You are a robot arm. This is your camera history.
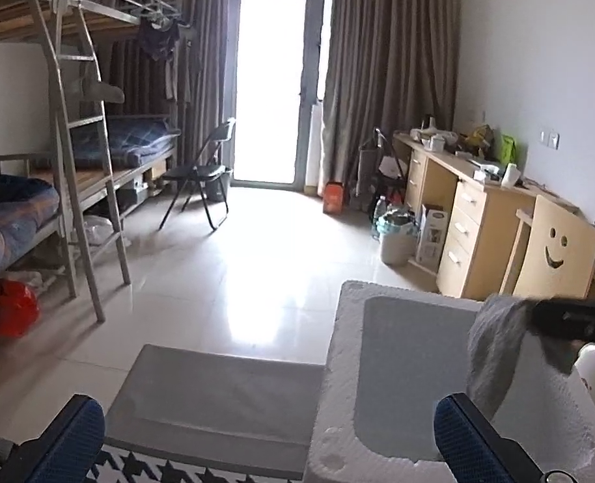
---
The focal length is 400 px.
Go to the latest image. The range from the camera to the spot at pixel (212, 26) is 3.16 m.
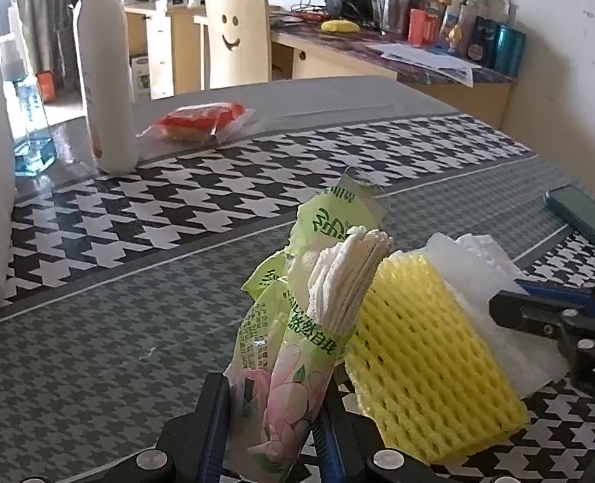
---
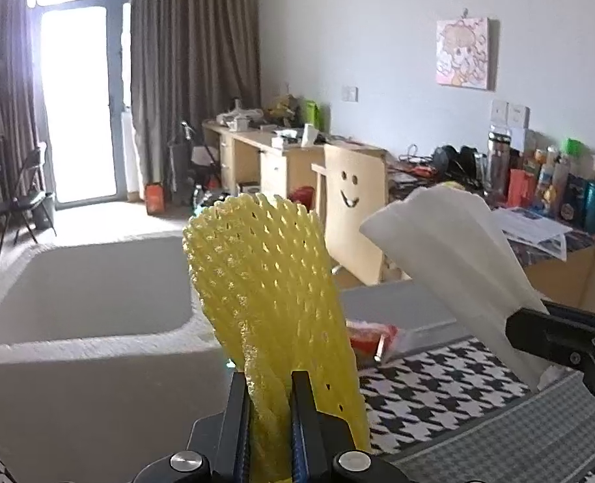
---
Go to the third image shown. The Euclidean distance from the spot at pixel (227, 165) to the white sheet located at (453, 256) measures 2.76 m.
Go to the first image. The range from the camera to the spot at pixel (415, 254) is 2.58 m.
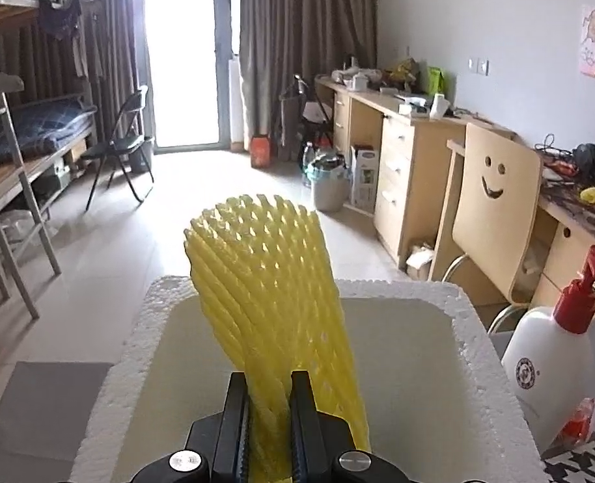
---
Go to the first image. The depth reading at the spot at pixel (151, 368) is 0.41 m.
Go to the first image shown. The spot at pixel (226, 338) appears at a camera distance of 1.69 m.
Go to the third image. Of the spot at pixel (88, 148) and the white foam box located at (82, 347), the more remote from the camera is the spot at pixel (88, 148).
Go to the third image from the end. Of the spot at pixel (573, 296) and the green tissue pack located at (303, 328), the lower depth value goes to the green tissue pack located at (303, 328).
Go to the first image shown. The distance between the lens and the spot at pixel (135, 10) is 2.19 m.
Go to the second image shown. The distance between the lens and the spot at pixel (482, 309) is 0.20 m.
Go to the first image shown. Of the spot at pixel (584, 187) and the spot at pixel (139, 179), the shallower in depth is the spot at pixel (584, 187).
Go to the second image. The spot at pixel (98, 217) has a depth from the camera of 0.25 m.
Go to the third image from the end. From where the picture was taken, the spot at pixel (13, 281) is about 0.20 m away.
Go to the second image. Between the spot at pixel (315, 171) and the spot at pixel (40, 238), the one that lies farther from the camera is the spot at pixel (315, 171).
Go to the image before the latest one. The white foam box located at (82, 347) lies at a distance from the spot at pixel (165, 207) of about 3.34 m.
